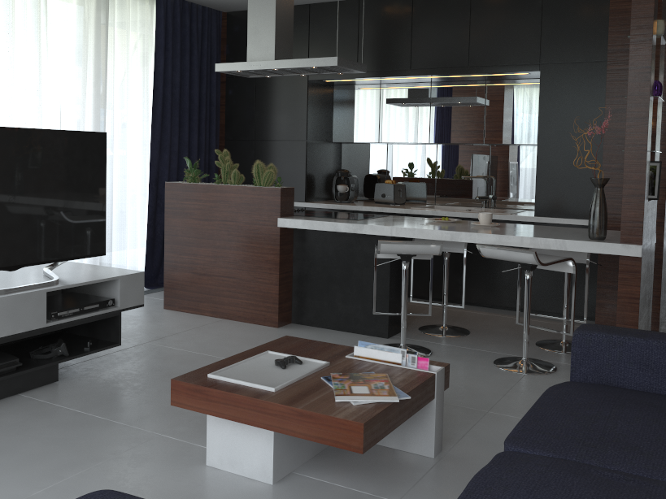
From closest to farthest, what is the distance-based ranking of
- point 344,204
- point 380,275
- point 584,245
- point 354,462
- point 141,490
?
point 141,490, point 354,462, point 584,245, point 380,275, point 344,204

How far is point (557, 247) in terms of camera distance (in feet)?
13.1

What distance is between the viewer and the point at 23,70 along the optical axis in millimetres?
4973

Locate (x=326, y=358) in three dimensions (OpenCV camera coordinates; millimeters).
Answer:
(-28, 453, 3030)

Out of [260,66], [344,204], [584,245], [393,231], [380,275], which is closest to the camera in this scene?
[584,245]

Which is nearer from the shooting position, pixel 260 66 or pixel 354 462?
pixel 354 462

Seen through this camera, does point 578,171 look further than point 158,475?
Yes

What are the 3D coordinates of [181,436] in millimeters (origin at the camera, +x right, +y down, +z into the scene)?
(-632, 779, 3044)

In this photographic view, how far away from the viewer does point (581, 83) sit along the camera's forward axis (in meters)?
5.28

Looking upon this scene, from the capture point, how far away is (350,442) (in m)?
2.35

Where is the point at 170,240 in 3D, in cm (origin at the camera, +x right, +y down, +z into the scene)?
(-122, -7, 536)

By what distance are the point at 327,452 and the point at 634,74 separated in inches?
97.3

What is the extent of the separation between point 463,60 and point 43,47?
3.21 meters

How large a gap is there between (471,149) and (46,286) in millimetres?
4058

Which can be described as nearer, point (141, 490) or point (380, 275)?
point (141, 490)

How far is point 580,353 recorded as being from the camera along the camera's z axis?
2.99m

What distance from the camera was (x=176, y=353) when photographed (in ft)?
14.0

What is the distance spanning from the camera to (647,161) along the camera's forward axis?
12.4ft

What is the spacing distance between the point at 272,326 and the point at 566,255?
1.99 m

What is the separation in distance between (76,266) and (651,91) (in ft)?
11.0

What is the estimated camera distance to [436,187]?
662cm

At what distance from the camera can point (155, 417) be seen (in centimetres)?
325

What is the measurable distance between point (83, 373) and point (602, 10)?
14.0ft
